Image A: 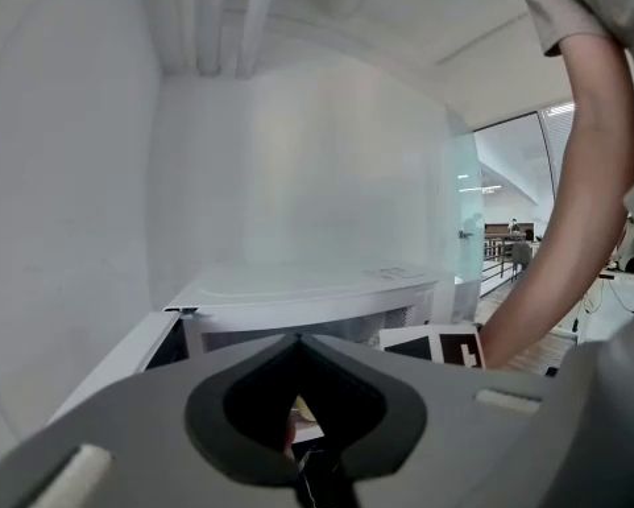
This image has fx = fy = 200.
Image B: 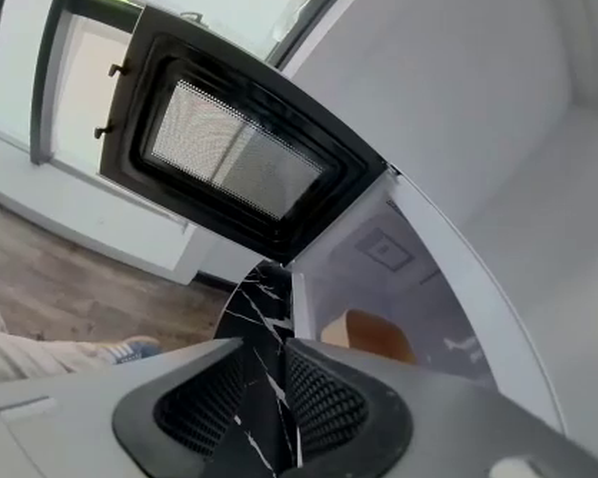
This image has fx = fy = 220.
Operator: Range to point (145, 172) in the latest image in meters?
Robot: 0.245m
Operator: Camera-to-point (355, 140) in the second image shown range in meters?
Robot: 0.248m
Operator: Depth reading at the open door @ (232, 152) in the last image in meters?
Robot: 0.256m
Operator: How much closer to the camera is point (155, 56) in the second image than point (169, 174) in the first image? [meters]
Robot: 0.662m
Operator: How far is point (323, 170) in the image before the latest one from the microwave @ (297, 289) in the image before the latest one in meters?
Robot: 1.059m
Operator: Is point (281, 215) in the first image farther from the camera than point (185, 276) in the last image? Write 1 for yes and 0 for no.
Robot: 1
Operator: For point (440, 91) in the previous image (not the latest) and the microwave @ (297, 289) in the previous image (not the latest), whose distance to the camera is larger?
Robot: point (440, 91) in the previous image (not the latest)
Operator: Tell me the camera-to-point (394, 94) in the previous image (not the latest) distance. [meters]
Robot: 1.370m
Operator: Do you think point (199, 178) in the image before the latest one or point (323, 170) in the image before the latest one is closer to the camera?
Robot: point (199, 178) in the image before the latest one
